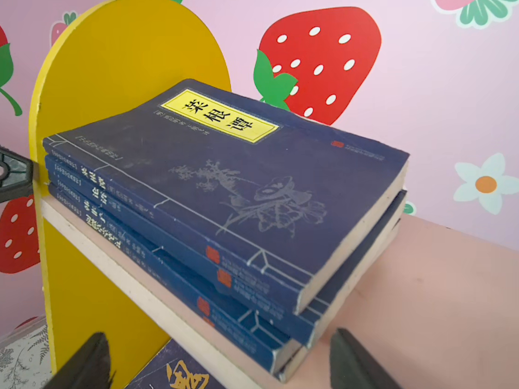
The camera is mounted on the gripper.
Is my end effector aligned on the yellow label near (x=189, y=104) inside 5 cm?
Yes.

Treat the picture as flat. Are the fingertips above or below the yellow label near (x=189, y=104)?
Below.

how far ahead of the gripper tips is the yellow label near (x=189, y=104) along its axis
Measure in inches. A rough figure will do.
7

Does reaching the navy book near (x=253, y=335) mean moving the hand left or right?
right

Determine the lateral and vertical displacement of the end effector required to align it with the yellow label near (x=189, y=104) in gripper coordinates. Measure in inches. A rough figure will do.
1 to the left, then 1 up

